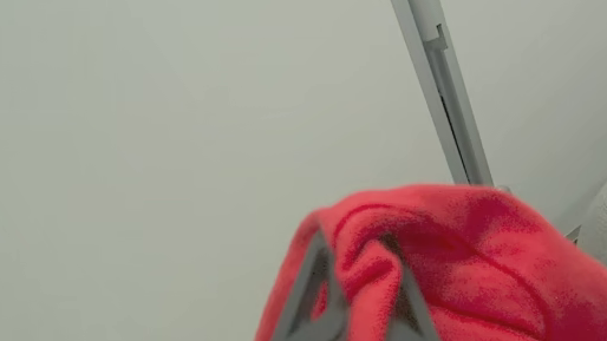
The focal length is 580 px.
### Work out whether the point at (509, 230) or the point at (247, 27) is the more distant one.
The point at (247, 27).

### What is the range offset of the point at (561, 176) behind the point at (313, 96)? Answer in m. A rough figure will do.
About 0.24 m.

### The point at (247, 27) is how far from the point at (509, 230)? Answer in m. A rough figure will do.
About 0.57 m.

### How far apart are the point at (61, 72) and the point at (561, 176) in real space, point to point? Answer in m. A rough figure will do.
About 0.75 m.

### Range to the point at (213, 124)? Answer in m. A rough figure will do.
About 0.62 m.

### The point at (313, 96) from the point at (151, 14), distance? Answer in m. A rough figure will do.
About 0.19 m.

### Give me the range from the camera to the point at (61, 72). Answer in m. A rough figure will do.
About 0.55 m.

### What's the camera's distance to the point at (151, 14)? Answer in m. A rough figure will do.
About 0.58 m.

